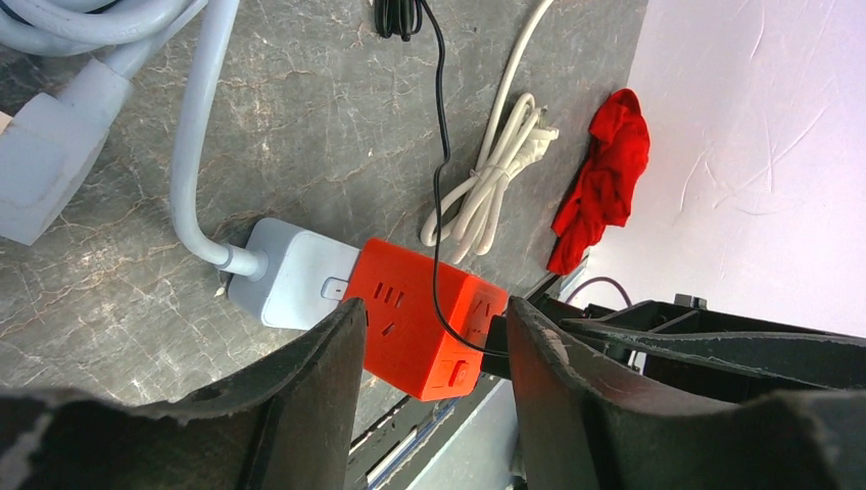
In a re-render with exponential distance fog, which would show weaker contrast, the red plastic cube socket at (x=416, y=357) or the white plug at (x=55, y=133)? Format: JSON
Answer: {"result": "the red plastic cube socket"}
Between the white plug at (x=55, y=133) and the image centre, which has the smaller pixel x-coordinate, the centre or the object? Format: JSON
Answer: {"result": "the object"}
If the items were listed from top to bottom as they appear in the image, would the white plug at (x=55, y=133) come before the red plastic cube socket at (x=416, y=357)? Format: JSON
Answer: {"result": "yes"}
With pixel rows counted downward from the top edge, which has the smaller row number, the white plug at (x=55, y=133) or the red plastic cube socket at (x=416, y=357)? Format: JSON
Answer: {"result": "the white plug"}
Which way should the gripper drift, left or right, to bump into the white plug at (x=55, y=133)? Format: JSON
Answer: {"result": "left"}
